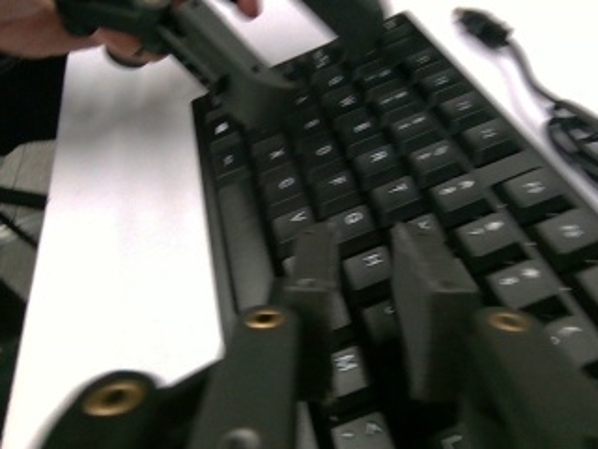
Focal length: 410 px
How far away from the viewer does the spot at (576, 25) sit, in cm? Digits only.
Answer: 20.3
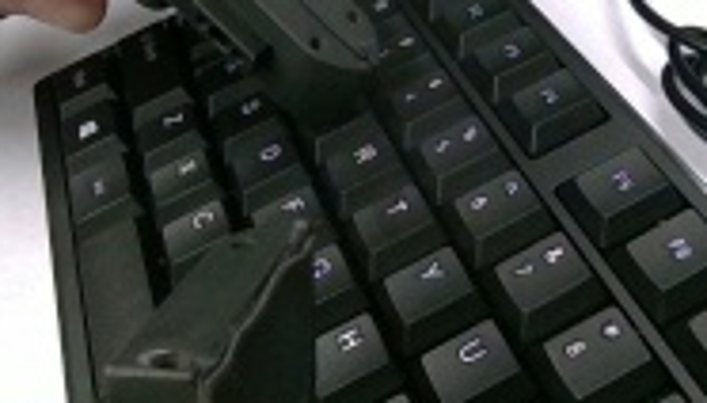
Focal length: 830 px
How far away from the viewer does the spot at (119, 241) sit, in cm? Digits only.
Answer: 19.2
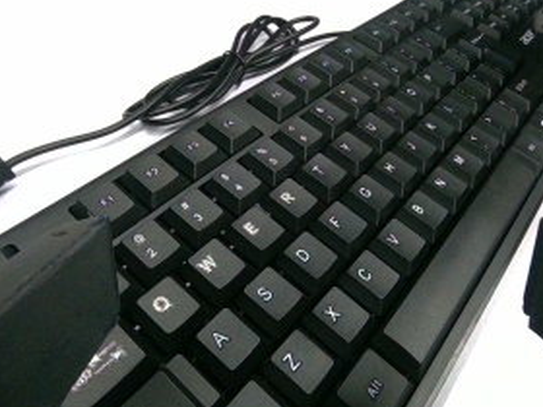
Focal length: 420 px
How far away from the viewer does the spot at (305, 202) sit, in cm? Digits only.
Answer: 15.1
